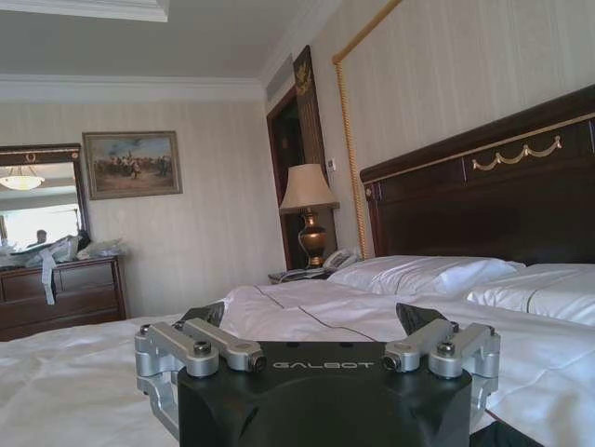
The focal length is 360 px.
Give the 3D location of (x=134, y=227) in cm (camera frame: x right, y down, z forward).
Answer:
(-148.0, 1.6, 337.2)

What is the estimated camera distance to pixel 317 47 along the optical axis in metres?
2.688

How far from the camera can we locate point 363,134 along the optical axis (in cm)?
228.2

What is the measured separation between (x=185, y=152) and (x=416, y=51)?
2464 mm

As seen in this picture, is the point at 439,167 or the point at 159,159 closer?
the point at 439,167

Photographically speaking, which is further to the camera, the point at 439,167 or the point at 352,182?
the point at 352,182

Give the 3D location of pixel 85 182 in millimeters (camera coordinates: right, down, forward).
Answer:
(-1857, -384, 3234)

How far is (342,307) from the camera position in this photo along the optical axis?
945 mm

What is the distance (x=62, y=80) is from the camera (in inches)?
125.96

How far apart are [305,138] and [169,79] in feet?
5.120

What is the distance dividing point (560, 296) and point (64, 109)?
148.11 inches

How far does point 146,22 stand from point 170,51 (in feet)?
1.459

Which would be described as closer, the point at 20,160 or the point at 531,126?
the point at 531,126

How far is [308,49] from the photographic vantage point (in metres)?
2.797

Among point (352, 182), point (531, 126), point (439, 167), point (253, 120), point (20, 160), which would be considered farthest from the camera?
point (253, 120)

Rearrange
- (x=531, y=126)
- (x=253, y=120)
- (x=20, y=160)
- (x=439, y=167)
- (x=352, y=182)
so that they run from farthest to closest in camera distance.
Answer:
(x=253, y=120), (x=20, y=160), (x=352, y=182), (x=439, y=167), (x=531, y=126)

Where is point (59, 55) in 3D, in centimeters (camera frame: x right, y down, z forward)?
(-185.6, -134.8, 285.1)

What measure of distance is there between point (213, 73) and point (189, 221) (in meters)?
1.477

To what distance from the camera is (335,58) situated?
2414mm

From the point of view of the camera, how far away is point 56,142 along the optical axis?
317.3cm

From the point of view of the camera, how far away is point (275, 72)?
11.321ft

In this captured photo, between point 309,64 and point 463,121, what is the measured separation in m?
1.598

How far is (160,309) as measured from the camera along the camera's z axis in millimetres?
3416
